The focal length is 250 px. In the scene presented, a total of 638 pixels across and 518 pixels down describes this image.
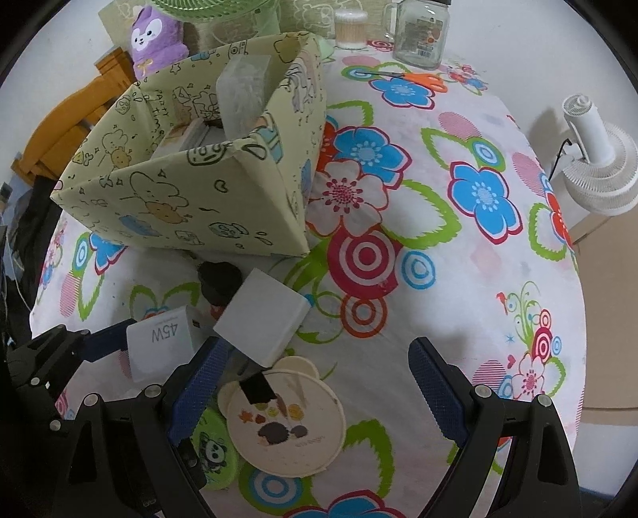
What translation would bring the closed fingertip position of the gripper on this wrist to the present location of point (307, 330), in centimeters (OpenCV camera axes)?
(-0.7, 0.0, 2.1)

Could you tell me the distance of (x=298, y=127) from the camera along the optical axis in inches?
4.29

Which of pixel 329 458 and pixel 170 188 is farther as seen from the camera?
pixel 329 458

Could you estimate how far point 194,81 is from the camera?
154 millimetres

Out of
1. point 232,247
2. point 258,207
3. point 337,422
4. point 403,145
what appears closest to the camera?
point 258,207

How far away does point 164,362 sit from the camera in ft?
0.39

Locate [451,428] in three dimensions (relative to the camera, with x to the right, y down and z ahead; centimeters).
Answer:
(4.7, 5.5, 6.4)

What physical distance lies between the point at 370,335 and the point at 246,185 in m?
0.11

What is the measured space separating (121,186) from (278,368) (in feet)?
0.44

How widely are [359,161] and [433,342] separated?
15.2 centimetres

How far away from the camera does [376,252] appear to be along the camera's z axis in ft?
0.54

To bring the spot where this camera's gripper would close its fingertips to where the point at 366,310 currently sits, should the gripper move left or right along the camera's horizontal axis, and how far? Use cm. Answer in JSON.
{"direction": "right", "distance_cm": 3.0}

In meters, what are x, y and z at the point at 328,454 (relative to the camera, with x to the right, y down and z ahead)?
(0.007, 0.108, 0.117)

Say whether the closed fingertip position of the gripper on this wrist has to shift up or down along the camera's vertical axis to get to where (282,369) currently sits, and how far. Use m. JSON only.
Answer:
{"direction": "down", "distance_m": 0.021}

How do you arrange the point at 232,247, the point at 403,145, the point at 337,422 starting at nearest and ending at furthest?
the point at 337,422 → the point at 232,247 → the point at 403,145

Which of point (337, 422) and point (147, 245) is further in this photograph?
point (147, 245)

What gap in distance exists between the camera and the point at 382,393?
0.13m

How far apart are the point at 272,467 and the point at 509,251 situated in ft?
0.77

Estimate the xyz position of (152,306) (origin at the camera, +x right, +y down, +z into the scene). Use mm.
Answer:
(-132, 27, 164)

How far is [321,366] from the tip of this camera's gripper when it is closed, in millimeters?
25

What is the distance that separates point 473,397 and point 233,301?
12.8 centimetres

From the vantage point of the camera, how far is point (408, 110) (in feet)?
0.70

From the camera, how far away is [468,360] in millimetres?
134

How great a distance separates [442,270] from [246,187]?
0.446 ft

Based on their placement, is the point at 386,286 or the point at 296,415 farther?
the point at 386,286

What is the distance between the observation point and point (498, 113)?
215 millimetres

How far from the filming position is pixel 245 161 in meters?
0.08
